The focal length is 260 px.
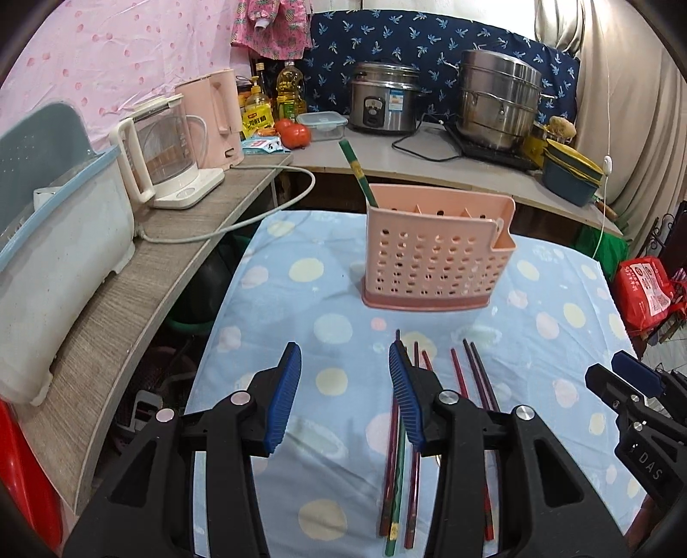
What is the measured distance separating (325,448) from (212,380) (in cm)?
15.3

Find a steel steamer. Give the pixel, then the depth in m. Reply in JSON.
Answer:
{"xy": [498, 98], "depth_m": 0.518}

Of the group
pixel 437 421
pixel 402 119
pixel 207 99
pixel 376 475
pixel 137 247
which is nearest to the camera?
pixel 437 421

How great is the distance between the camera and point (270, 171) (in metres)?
0.517

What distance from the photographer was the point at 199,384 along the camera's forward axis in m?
0.270

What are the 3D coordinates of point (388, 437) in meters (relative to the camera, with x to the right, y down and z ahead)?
(0.044, 0.157, 0.225)

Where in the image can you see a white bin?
[56,240]

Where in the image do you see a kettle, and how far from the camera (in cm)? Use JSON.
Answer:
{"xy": [168, 158], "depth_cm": 38.3}

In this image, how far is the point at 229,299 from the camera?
36.1 centimetres

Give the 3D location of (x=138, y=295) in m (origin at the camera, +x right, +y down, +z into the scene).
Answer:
(-0.275, 0.022, 0.275)

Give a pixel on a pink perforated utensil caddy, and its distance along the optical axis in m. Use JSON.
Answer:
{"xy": [434, 253], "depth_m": 0.269}

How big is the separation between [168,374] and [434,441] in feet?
1.914

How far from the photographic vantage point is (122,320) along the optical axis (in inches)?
9.63

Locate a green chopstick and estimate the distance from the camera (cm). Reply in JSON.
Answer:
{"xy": [359, 173], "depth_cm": 21.2}

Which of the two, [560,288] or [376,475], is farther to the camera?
[560,288]

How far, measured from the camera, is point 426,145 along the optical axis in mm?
749

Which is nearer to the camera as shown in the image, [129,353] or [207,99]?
[129,353]

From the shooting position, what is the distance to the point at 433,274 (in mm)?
292

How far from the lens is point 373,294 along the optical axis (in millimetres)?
332

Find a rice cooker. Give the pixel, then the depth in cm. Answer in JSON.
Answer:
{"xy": [382, 102], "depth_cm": 69.2}

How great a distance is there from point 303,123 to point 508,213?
0.655 meters

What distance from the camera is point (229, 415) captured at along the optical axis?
65 mm

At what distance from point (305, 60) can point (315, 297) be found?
1.077m
